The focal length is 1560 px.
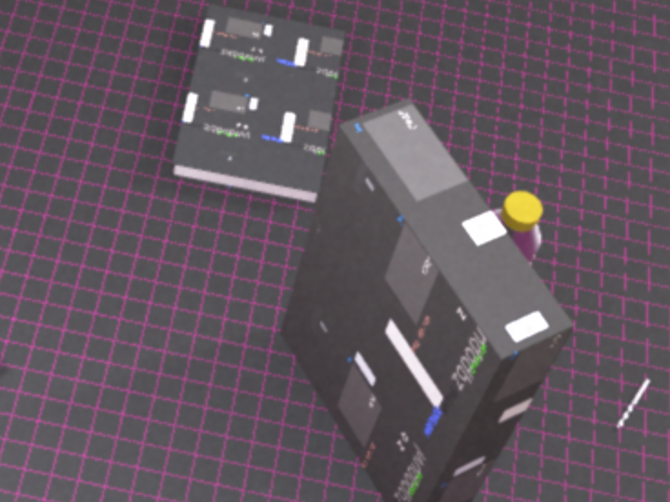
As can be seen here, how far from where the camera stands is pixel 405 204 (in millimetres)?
1034

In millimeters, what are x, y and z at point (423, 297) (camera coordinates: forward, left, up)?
(1046, -58, -31)

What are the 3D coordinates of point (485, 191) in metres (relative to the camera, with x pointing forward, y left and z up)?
(1.416, -0.135, 0.053)

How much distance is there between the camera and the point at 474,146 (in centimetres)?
144.2

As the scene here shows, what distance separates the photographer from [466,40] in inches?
59.48

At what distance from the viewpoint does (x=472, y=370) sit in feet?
3.355

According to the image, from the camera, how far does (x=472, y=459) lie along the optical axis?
1134 millimetres

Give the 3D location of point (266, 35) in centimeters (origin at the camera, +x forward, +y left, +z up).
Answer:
(144.9, 6.3, 20.1)

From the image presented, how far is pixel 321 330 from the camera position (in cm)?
122.0

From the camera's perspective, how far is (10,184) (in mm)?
1334

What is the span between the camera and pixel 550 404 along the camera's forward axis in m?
1.308

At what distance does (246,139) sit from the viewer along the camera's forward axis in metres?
1.380
